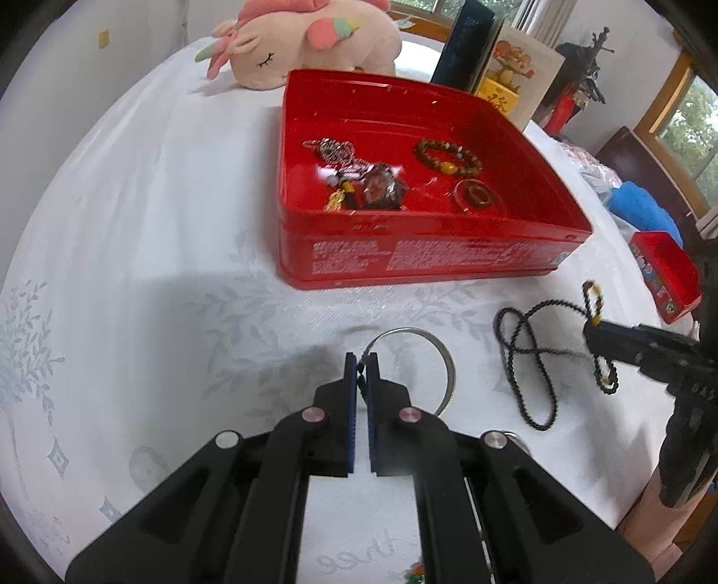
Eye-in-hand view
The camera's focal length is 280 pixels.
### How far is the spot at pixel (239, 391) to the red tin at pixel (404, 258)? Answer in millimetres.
120mm

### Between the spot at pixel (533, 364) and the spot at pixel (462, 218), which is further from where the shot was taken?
the spot at pixel (533, 364)

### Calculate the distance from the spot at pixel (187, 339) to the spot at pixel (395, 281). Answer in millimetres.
137mm

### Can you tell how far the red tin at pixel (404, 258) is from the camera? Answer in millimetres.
157mm

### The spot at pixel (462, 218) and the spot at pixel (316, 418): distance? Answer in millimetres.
114mm

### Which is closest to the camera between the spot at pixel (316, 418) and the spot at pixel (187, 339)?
the spot at pixel (316, 418)

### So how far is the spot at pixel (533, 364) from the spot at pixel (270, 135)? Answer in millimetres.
319mm

